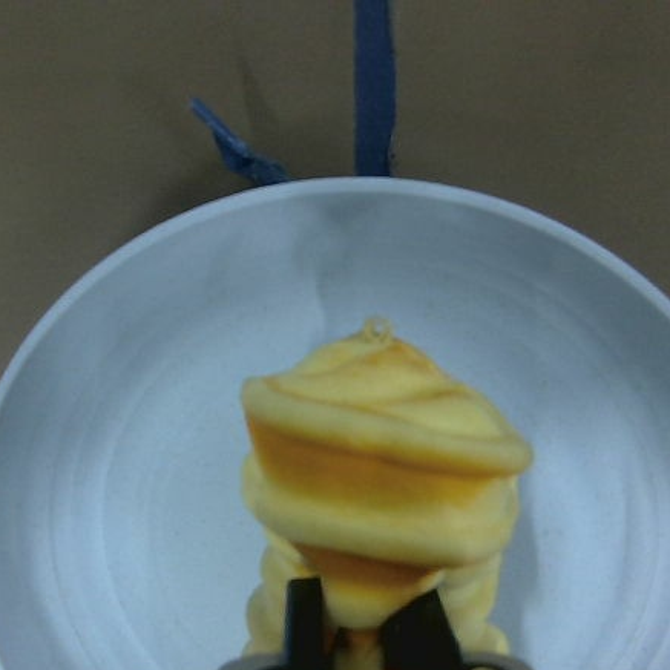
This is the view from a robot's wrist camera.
**Which way should I jog the tool to line it up with the plate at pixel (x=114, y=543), left or right?**
Left, judging by the image.

**Forward gap along the approach axis between gripper tips and the plate in meters?**
Roughly 0.045 m.

